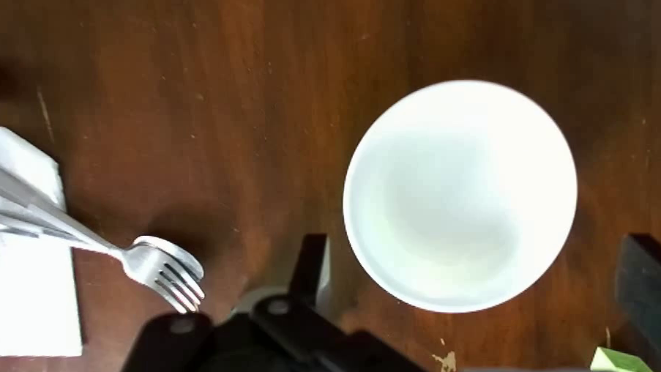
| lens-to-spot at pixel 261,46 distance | 354 mm. |
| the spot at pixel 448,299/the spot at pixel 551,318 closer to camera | The spot at pixel 448,299. |
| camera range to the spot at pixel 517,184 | 337 mm. |
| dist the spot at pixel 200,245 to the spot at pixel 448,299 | 177 mm. |
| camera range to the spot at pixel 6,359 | 414 mm. |
